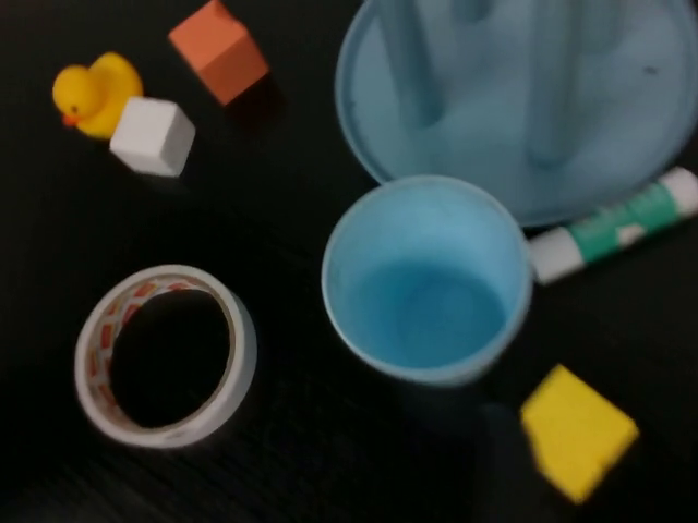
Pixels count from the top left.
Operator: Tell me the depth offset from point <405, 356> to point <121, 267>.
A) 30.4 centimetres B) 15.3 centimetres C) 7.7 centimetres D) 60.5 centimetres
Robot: C) 7.7 centimetres
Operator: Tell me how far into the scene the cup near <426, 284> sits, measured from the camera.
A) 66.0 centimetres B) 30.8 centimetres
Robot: B) 30.8 centimetres
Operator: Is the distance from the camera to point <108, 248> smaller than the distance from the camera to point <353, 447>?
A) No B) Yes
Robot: A) No
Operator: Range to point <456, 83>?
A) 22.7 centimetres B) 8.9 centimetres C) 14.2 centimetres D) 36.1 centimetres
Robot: D) 36.1 centimetres
